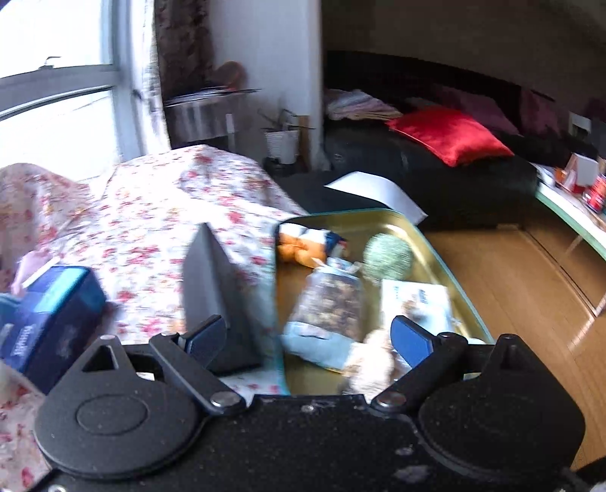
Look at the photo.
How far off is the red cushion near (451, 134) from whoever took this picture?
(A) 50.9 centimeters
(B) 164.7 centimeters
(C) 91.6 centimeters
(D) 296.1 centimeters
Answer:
(C)
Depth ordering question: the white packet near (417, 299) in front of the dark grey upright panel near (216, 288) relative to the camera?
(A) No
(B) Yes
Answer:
(A)
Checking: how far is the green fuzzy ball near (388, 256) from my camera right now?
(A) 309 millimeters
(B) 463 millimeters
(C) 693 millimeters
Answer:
(A)
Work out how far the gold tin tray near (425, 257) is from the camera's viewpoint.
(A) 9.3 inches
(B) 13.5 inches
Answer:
(B)
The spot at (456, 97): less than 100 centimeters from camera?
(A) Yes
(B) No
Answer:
(B)
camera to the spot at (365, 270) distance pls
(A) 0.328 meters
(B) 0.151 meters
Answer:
(A)
